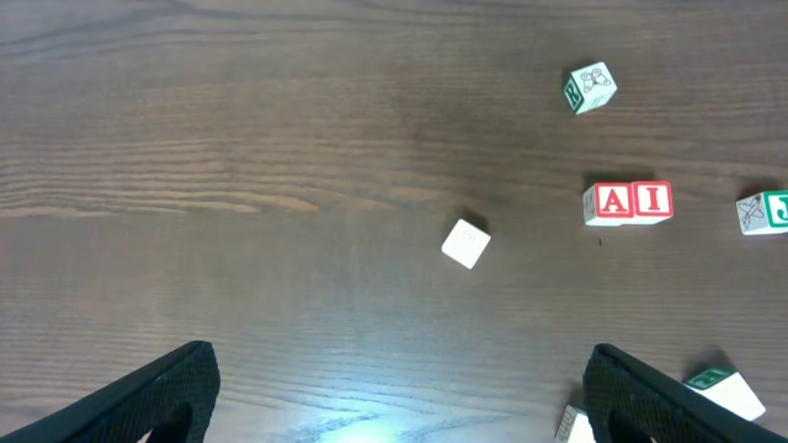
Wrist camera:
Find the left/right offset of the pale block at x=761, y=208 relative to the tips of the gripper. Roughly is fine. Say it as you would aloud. Right two hundred ninety-one millimetres.
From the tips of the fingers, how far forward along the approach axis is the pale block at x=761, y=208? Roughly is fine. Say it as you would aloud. Two hundred eighteen millimetres.
